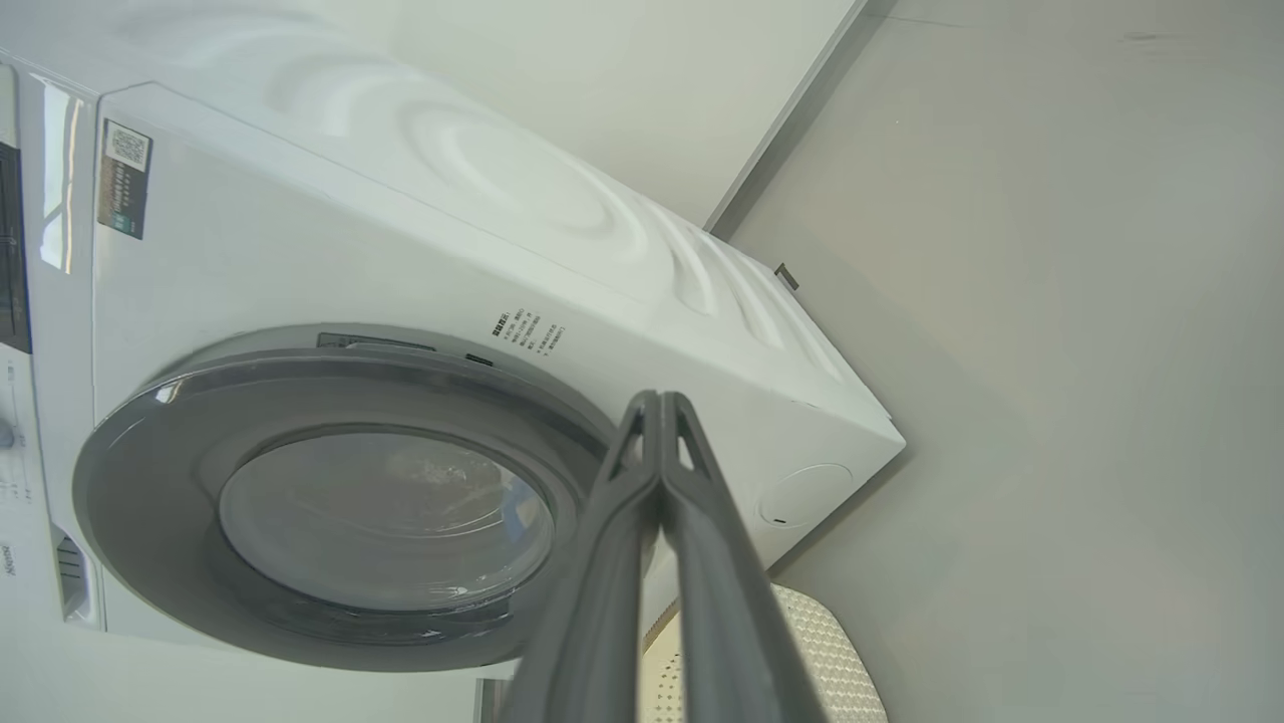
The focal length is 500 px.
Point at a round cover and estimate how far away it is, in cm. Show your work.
Position in the image: (803, 495)
Opposite edges: (773, 522), (841, 466)
Apparent size = √((841 − 773)² + (522 − 466)²) = 88 px
Physical size ≈ 9.4 cm
Distance from the camera = focal length × physical size / apparent size = 500 × 9.4 / 88 = 53.4 cm
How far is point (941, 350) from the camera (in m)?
0.512
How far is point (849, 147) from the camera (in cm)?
74.4
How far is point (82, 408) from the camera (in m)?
0.317
